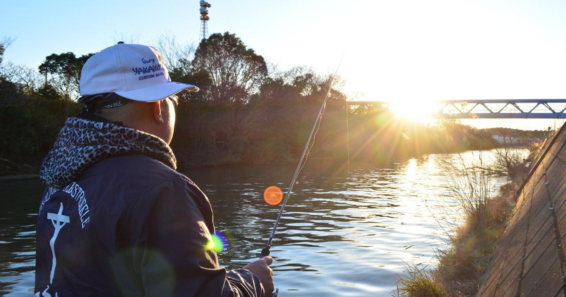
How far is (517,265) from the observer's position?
10.9 feet

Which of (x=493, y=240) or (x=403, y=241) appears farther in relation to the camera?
(x=403, y=241)

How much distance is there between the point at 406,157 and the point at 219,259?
3891 cm

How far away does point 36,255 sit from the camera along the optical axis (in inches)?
82.0

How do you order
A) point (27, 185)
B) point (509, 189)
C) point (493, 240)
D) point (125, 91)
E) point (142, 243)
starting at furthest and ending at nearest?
point (27, 185) > point (509, 189) > point (493, 240) > point (125, 91) > point (142, 243)

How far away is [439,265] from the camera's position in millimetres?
6625

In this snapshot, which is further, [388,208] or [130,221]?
[388,208]

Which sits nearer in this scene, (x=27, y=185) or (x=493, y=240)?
(x=493, y=240)

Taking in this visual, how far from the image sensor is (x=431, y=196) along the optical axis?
1639 centimetres

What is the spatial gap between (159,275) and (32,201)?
16.7 m

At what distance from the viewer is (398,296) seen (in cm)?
509

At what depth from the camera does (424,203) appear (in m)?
14.7

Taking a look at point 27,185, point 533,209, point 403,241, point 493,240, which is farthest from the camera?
point 27,185

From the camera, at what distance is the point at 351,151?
149 ft

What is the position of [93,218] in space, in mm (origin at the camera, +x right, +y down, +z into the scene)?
(-648, 238, 1740)

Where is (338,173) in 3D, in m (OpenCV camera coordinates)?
(3.05, 1.35, 28.00)

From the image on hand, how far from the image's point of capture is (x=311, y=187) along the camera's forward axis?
67.8 feet

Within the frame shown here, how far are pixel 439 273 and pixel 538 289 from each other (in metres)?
3.88

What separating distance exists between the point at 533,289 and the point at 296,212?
11.5 metres

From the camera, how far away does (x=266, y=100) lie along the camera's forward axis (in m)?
41.0

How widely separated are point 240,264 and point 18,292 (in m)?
3.18

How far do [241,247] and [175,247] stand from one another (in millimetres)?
8081

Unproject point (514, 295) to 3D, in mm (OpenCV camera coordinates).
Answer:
(1262, 800, 2768)
